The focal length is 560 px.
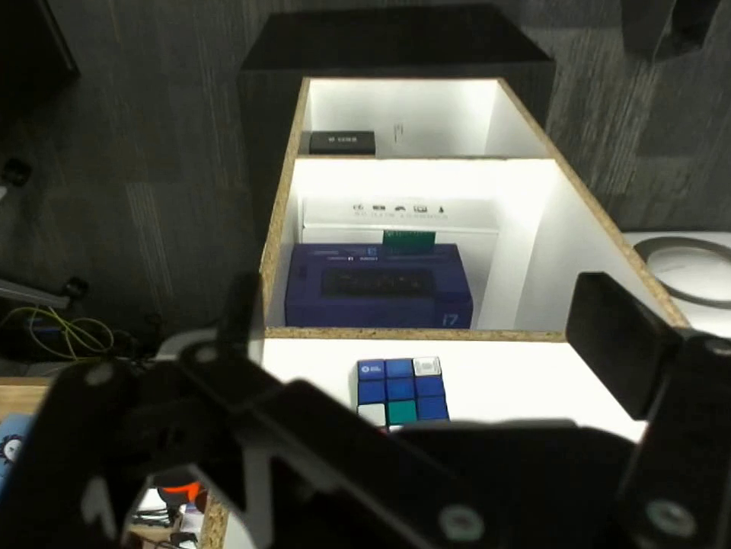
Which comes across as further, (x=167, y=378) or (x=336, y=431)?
(x=167, y=378)

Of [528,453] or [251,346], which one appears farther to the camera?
[251,346]

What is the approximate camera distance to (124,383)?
98 millimetres

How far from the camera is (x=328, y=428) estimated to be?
0.084 meters

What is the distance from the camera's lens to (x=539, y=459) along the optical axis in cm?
8.9

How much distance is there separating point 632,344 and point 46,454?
0.123 metres

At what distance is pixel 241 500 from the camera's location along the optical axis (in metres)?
0.102

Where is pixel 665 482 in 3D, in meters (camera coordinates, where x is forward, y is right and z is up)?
(0.074, 0.038, -0.027)

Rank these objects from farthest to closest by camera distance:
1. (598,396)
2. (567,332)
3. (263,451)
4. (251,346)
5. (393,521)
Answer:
(598,396), (567,332), (251,346), (263,451), (393,521)

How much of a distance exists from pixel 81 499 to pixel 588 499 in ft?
0.230

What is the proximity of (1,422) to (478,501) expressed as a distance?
3.379 ft

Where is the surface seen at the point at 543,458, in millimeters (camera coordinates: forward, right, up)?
(89, 28, -29)

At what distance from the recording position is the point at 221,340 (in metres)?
0.115

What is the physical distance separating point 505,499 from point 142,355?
1.692m

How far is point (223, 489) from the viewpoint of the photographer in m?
0.106

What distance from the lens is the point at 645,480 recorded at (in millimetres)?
75

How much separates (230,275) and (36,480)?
4.919 feet

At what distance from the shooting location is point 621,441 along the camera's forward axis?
94 millimetres

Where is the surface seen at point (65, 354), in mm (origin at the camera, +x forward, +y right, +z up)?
(1587, -883, -234)

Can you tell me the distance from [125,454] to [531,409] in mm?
387

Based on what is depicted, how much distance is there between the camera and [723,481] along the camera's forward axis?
2.98 inches

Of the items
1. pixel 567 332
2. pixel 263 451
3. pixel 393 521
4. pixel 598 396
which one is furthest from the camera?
pixel 598 396

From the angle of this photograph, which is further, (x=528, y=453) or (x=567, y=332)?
(x=567, y=332)
